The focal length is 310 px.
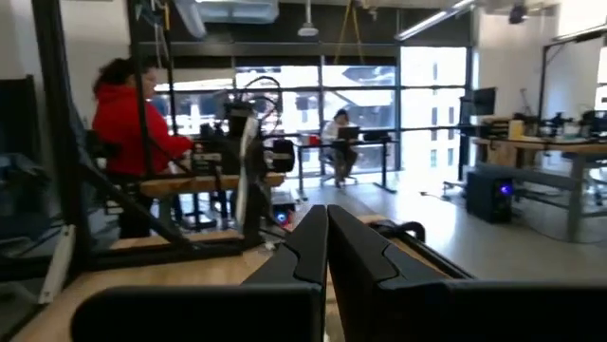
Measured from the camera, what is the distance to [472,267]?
218.8 centimetres

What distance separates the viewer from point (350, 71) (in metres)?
4.72

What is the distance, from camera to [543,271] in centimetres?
212.0

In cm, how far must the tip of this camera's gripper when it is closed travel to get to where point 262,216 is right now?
63.6

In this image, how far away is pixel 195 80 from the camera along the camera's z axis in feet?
14.60

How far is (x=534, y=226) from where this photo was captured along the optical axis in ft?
9.46

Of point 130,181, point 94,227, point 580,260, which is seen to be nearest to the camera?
point 94,227

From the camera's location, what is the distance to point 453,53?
4.86 meters

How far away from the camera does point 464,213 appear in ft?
10.91

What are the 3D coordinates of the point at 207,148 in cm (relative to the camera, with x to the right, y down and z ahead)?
(-17.3, -3.5, 56.5)

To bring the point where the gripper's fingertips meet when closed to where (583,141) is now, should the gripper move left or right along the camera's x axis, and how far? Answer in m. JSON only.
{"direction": "right", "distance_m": 2.484}

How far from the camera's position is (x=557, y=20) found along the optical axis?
4603 mm

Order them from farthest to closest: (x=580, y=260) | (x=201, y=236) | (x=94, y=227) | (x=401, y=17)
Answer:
(x=401, y=17), (x=580, y=260), (x=201, y=236), (x=94, y=227)

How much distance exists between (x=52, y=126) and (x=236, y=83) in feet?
13.55

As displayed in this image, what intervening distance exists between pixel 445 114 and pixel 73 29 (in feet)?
16.91

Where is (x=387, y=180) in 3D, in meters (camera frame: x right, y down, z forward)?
(1.306, 0.200, 4.741)

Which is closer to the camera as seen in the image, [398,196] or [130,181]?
[130,181]

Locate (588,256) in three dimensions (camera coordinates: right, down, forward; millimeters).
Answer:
(2161, 665, 2312)

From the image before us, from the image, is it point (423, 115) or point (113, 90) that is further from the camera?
point (423, 115)

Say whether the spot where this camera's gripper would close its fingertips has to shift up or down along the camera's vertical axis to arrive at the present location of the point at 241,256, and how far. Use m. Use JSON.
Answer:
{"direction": "down", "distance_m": 0.181}

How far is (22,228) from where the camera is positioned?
2020 mm

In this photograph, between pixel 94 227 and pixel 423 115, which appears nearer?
pixel 94 227

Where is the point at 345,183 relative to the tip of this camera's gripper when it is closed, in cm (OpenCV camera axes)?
(65.3, 22.4, 461.8)

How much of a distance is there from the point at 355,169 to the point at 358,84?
51.76 inches

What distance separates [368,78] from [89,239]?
182.44 inches

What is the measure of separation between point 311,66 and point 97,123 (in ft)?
11.12

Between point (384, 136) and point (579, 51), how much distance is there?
2.41 m
